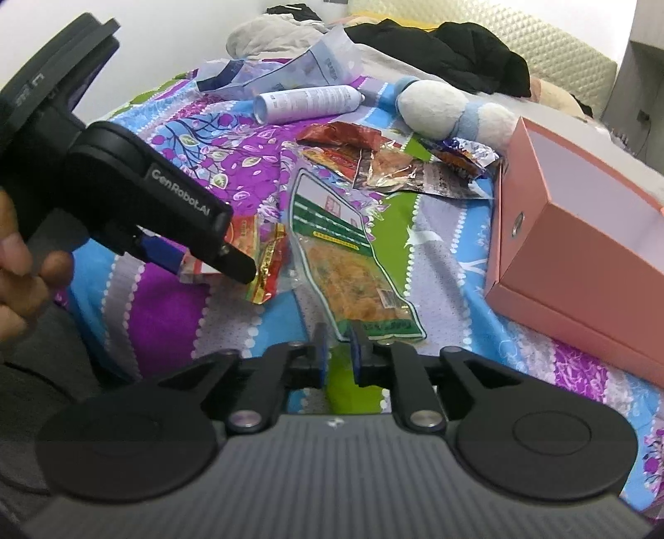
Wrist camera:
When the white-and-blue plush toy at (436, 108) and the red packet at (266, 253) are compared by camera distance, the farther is the white-and-blue plush toy.
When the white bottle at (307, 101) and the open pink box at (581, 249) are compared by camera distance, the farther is the white bottle.
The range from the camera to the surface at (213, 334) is 22 centimetres.
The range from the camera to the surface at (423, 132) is 49 centimetres.
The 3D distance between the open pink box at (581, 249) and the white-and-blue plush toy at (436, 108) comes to 37 centimetres.
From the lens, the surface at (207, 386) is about 7 centimetres away.
